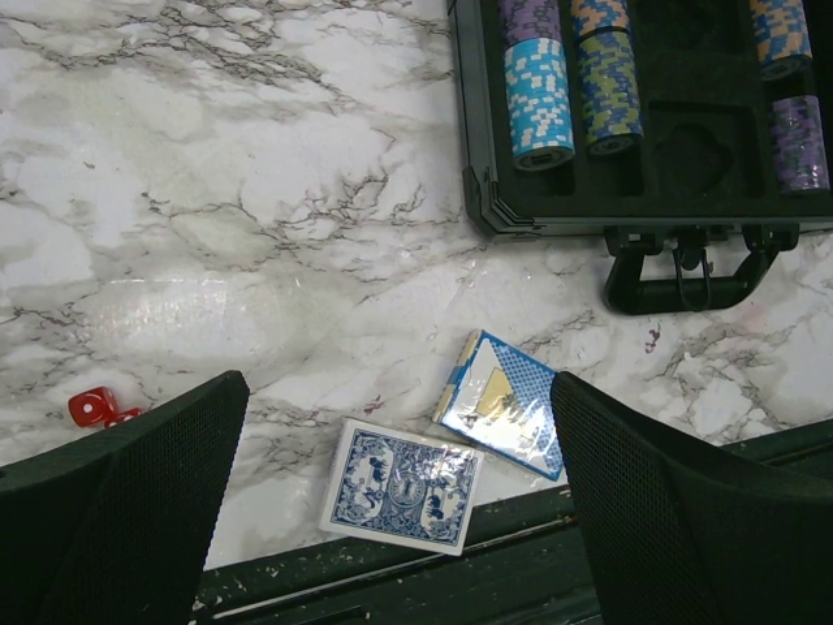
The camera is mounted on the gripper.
**Relative to my fingertips, how far to the side is the red die at [94, 406]?
[A] left by 17cm
[B] right by 17cm**
A

**2.3cm forward along the gripper axis — would that still leave it short of the red die at [94, 406]?
[A] Yes
[B] No**
A

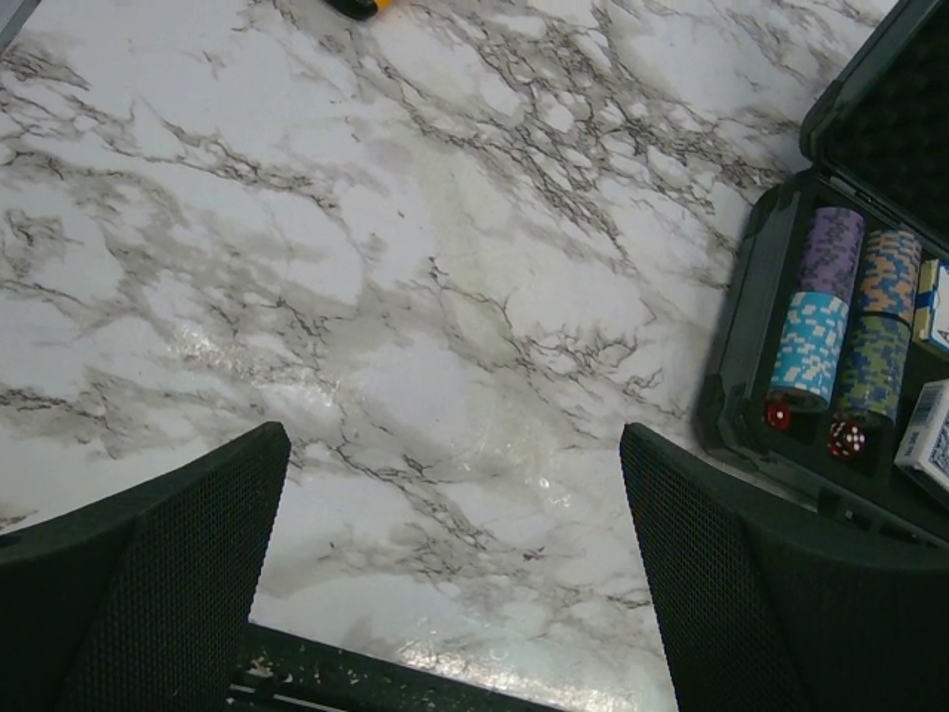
**Relative to my fingertips, how far to the side is the black case at [875, 137]?
[A] left by 29cm
[B] right by 29cm**
B

**60cm forward along the gripper axis — would that still leave it short of the black case at [875, 137]?
[A] Yes
[B] No**
B

